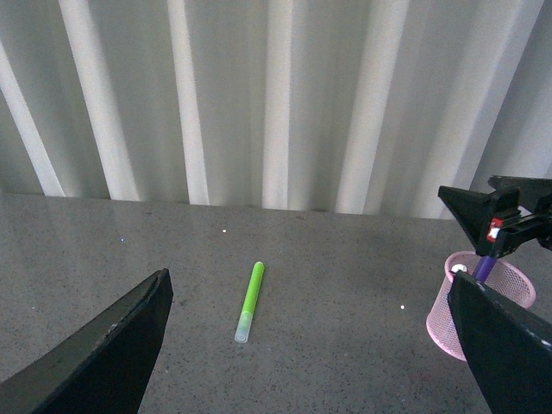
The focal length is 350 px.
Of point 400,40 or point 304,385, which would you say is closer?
point 304,385

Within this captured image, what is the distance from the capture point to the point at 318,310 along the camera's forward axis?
1.497 ft

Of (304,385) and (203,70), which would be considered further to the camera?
(203,70)

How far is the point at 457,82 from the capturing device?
551 millimetres

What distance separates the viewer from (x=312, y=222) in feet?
2.100

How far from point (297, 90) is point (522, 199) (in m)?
0.354

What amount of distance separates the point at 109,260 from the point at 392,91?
51.1cm

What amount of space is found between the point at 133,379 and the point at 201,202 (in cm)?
60.6

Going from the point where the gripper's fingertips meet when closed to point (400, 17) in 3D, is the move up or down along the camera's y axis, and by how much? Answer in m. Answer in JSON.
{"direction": "up", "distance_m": 0.293}

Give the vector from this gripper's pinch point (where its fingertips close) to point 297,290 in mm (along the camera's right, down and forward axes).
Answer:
(22, 89, 384)

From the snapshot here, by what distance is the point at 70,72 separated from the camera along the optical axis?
1.906 feet

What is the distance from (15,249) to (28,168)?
21.6 centimetres

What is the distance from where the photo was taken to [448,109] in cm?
57.7

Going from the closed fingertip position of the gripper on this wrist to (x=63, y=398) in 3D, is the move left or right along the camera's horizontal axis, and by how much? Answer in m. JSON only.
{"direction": "left", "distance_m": 0.045}

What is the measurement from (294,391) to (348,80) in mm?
464

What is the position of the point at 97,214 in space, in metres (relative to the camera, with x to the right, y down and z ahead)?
(-0.331, 0.004, 0.633)

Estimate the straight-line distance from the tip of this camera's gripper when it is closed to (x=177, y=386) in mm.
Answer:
321

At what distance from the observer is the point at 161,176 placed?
69.3 centimetres

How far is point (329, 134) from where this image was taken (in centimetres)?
62.1

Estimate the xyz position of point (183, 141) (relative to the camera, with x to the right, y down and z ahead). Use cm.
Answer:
(-17.0, -12.9, 63.0)

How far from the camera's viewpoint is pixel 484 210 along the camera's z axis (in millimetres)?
311

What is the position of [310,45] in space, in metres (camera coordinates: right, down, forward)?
(0.053, -0.251, 0.516)

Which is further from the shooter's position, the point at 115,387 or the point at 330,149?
the point at 330,149

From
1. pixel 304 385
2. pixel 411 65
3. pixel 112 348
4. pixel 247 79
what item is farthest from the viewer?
pixel 247 79

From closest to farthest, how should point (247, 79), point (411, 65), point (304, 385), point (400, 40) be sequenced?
1. point (304, 385)
2. point (400, 40)
3. point (411, 65)
4. point (247, 79)

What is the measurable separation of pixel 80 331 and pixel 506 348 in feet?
0.309

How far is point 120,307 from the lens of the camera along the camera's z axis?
80 millimetres
